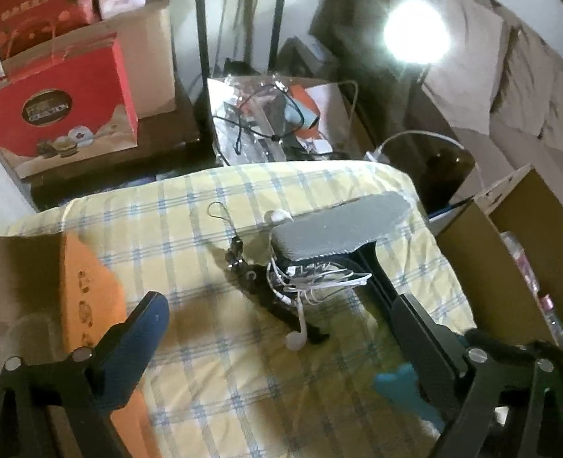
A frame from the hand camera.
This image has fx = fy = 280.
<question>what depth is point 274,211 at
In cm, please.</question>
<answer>Somewhere near 26.8 centimetres.</answer>
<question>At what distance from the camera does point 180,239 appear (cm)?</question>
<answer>The camera is 23.9 centimetres from point 180,239.</answer>
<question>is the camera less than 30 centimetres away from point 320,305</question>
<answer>yes</answer>
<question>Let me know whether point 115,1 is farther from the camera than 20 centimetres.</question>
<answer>yes</answer>
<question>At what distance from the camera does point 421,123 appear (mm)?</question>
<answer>It's roughly 448 millimetres from the lens.</answer>
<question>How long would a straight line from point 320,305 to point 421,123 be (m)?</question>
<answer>0.406 metres or so.</answer>
